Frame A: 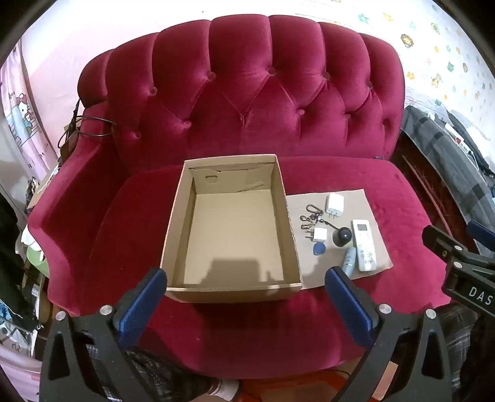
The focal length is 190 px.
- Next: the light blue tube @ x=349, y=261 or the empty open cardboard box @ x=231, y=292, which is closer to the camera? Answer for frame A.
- The empty open cardboard box
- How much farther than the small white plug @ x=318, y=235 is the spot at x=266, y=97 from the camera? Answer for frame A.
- 9.5 centimetres
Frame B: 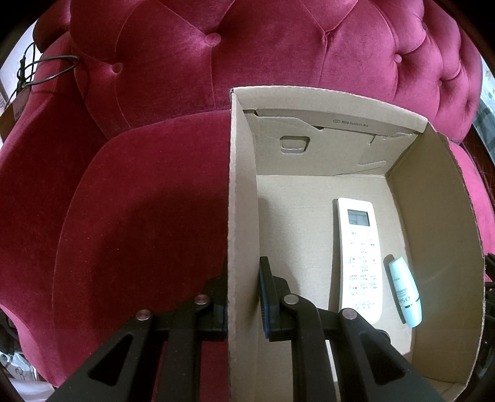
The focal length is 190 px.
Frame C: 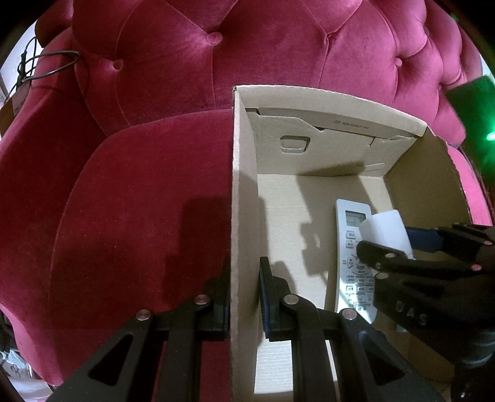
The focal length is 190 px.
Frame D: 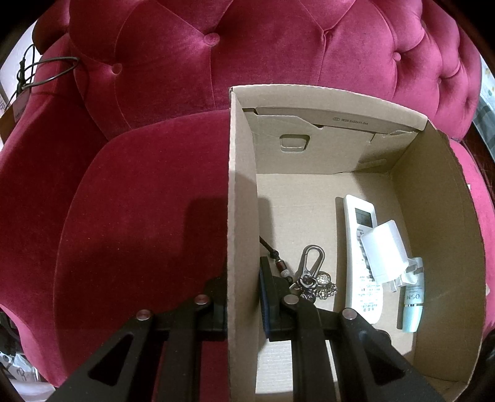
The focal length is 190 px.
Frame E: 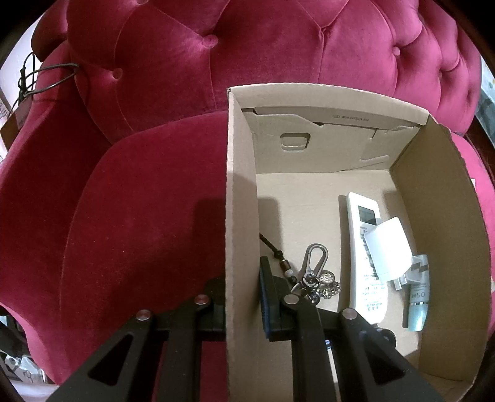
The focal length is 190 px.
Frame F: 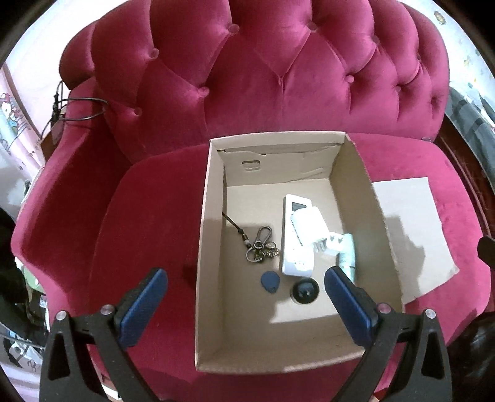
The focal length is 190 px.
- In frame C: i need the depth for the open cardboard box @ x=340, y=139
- 16.7 centimetres
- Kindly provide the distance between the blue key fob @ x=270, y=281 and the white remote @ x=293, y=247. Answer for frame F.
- 6.1 centimetres
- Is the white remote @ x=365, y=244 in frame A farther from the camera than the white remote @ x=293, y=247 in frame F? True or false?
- True
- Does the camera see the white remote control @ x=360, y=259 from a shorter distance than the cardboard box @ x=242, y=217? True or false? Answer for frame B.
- False
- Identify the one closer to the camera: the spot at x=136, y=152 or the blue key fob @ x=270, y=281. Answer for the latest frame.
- The blue key fob @ x=270, y=281
